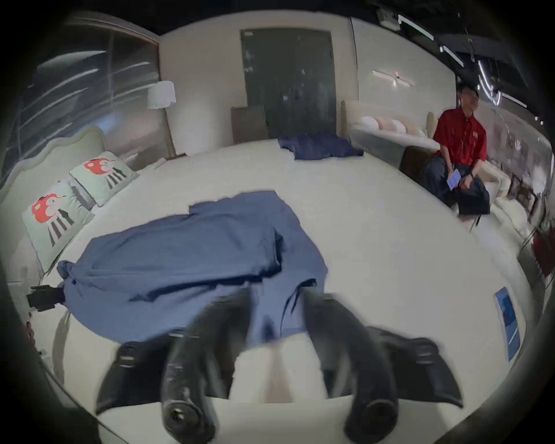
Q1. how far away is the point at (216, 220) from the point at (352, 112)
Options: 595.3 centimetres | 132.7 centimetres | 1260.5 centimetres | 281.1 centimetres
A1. 281.1 centimetres

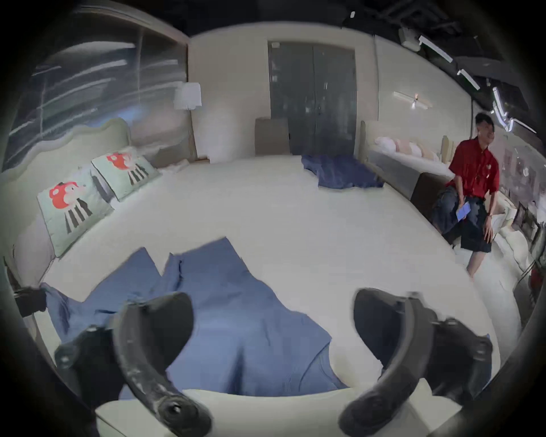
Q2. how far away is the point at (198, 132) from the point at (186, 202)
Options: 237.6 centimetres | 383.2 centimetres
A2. 237.6 centimetres

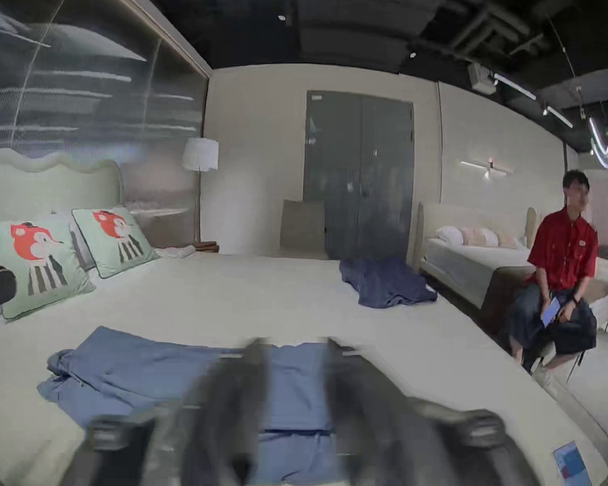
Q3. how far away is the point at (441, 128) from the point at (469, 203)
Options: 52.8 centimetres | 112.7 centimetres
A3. 112.7 centimetres

